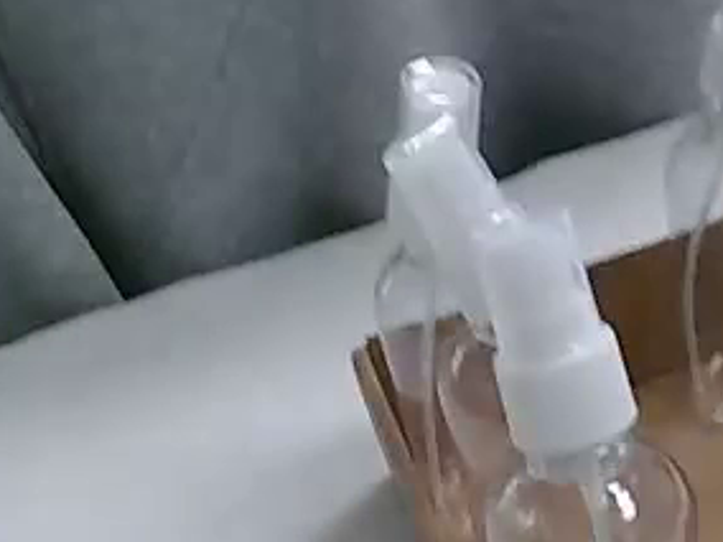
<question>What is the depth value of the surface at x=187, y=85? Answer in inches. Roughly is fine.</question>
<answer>22 in</answer>
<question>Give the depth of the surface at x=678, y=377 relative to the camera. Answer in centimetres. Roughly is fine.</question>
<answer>42 cm</answer>
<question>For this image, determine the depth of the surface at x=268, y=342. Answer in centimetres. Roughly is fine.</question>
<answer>49 cm</answer>
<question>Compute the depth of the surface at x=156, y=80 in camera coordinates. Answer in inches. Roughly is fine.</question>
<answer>22 in</answer>
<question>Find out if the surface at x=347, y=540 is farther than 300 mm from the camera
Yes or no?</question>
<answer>yes</answer>
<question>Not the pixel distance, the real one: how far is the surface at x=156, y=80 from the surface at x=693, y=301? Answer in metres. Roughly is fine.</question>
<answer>0.28 m</answer>
